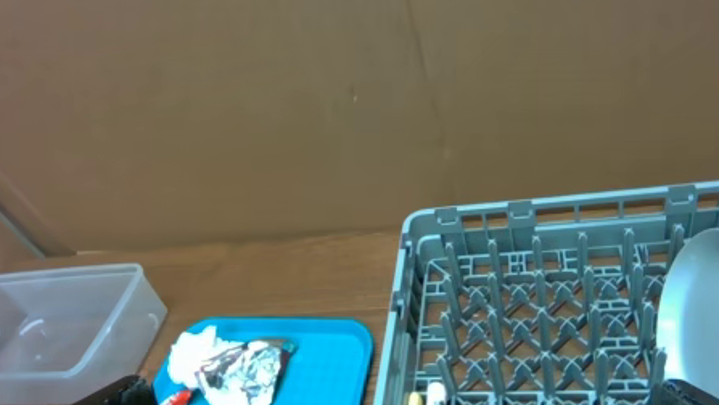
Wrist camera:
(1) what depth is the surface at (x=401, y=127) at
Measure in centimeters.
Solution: approx. 71.0 cm
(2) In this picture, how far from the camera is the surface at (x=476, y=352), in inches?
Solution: approx. 24.0 in
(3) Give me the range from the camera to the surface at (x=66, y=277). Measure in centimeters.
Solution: approx. 83.8 cm
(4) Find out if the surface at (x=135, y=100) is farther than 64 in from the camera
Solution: no
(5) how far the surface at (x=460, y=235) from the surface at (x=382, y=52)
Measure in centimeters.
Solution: approx. 25.5 cm
